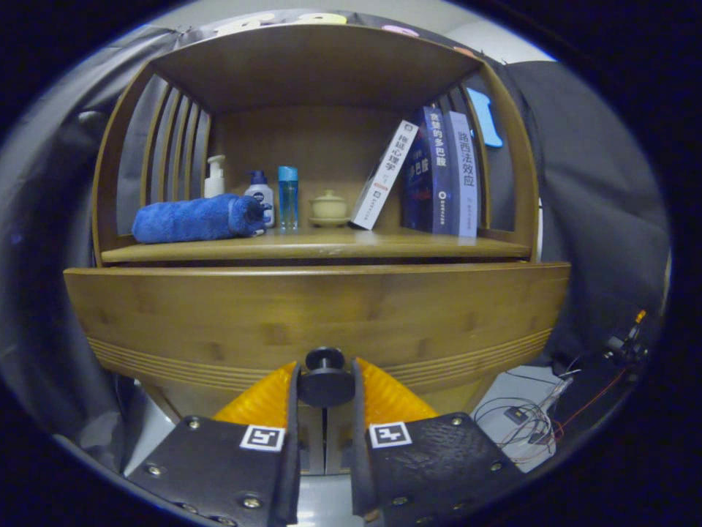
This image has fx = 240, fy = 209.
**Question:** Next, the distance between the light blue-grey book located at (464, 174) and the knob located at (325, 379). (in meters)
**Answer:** Best guess: 0.37 meters.

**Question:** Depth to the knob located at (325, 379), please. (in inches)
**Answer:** Estimated at 5 inches.

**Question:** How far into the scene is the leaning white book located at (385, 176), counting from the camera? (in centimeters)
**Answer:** I'd estimate 38 centimeters.

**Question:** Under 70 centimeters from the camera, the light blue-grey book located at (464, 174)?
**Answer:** yep

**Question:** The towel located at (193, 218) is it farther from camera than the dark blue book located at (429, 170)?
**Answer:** nope

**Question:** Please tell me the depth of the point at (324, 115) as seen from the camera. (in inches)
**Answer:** Approximately 19 inches.

